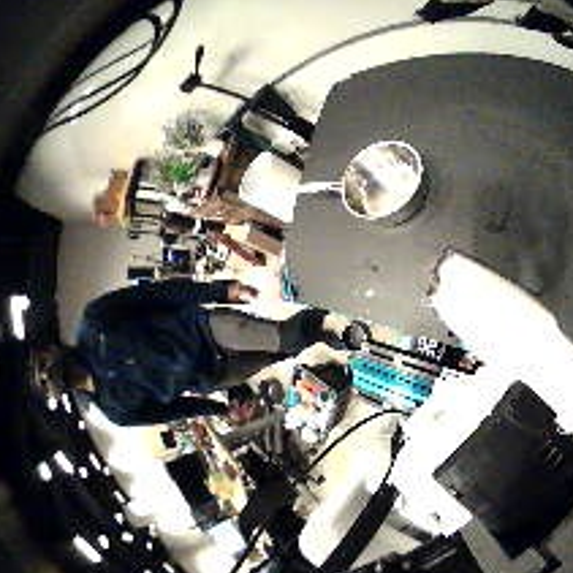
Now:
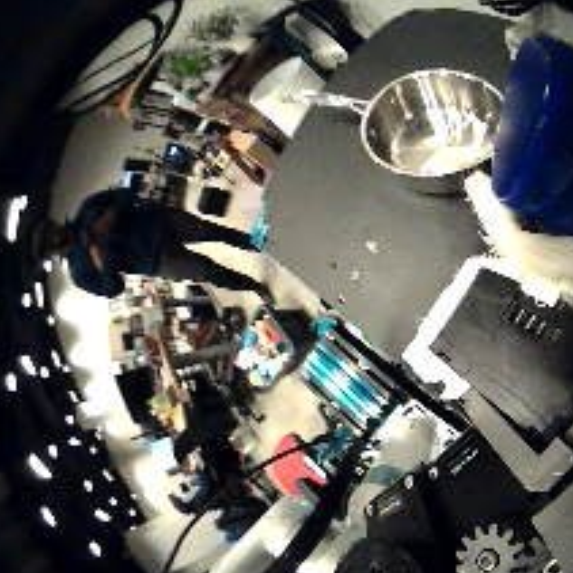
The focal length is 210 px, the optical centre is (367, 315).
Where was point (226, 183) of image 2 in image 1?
[231, 273]
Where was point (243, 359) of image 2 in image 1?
[290, 420]
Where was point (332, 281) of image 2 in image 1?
[356, 301]
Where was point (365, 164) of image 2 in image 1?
[352, 220]
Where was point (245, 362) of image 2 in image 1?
[294, 422]
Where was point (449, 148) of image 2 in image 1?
[398, 190]
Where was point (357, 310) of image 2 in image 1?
[379, 312]
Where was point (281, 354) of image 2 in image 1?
[325, 403]
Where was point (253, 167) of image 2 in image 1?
[253, 252]
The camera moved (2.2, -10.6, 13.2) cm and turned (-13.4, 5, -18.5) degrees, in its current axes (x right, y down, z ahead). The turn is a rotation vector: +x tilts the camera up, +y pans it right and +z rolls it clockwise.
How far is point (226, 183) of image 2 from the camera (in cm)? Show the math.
In image 1: (231, 273)
Lens distortion: too large to triangulate
Depth ≈ 196.4 cm
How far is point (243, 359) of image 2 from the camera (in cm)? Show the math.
In image 1: (290, 420)
Lens distortion: too large to triangulate
Depth ≈ 138.0 cm
